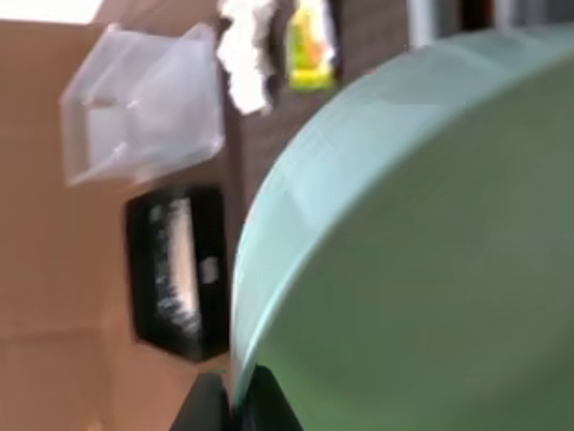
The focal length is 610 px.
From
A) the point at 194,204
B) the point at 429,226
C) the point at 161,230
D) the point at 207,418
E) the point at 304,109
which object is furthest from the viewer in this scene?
the point at 161,230

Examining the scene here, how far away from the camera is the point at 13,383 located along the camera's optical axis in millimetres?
1083

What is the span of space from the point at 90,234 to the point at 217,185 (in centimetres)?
64.1

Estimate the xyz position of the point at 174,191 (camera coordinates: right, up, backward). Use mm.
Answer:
(-130, 28, -682)

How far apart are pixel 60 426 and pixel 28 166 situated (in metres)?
0.50

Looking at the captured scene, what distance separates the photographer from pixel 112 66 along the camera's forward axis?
2.278 ft

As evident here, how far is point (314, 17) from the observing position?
415 mm

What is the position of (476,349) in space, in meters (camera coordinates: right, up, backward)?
(0.048, -0.034, -0.161)

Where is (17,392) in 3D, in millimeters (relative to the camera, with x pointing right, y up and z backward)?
(-502, -331, -1087)

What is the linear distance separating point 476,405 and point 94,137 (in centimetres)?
76.1

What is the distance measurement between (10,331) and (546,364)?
1.10 metres

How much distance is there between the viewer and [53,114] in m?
1.14

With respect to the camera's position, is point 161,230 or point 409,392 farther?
point 161,230

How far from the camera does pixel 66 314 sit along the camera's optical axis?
1.13m

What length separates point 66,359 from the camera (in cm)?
113.2

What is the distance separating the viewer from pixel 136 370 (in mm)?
972

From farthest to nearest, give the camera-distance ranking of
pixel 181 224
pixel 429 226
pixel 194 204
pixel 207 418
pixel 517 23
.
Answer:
pixel 181 224, pixel 194 204, pixel 517 23, pixel 429 226, pixel 207 418

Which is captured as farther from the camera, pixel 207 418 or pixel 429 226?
pixel 429 226

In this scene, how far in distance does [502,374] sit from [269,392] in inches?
3.91

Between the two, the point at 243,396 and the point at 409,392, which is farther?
the point at 409,392

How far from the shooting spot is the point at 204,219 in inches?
23.34

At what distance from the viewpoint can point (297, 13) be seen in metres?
0.44

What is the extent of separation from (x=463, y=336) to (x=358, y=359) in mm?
28
